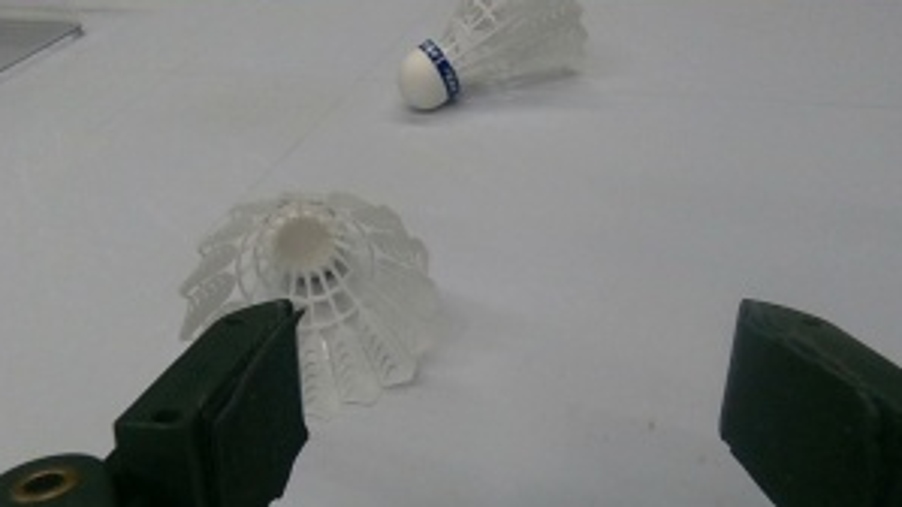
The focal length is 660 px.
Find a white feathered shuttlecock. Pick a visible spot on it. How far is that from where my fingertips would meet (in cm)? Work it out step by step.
Where the fingertips would meet: at (512, 364), depth ≈ 11.2 cm
White feathered shuttlecock: at (511, 40), depth ≈ 27.6 cm
Forward = object depth - fingertip depth = 27.6 - 11.2 = 16.4 cm
Right of the fingertips ≈ 1.3 cm
Down from the fingertips ≈ -12.7 cm
Total distance = √(forward² + right² + down²) = √(16.4² + 1.3² + (-12.7)²) = 20.8 cm
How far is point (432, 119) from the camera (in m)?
0.288
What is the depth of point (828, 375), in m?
0.077
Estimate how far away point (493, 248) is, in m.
0.219
